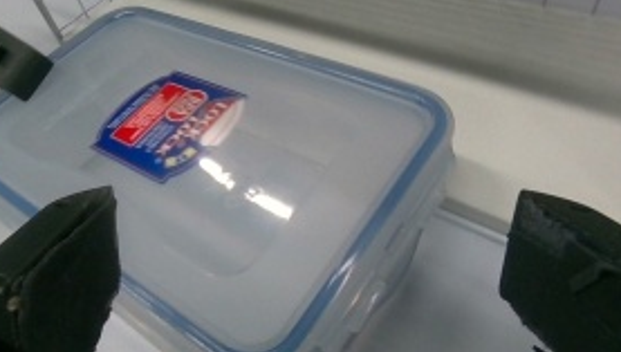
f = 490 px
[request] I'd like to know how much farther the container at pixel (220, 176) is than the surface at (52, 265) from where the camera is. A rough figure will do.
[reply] Roughly 0.10 m farther from the camera.
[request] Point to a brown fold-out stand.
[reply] No brown fold-out stand in view, so I can't say.
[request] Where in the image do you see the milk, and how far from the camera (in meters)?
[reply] This photo doesn't show any milk.
